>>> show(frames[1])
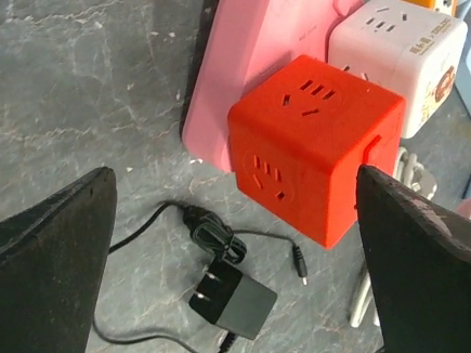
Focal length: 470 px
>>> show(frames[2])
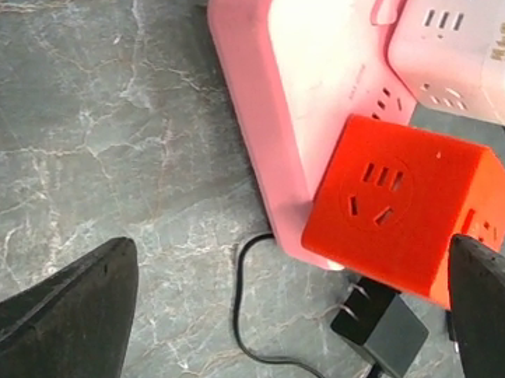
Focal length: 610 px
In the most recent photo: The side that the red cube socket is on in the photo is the right.
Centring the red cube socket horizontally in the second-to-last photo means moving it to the left.
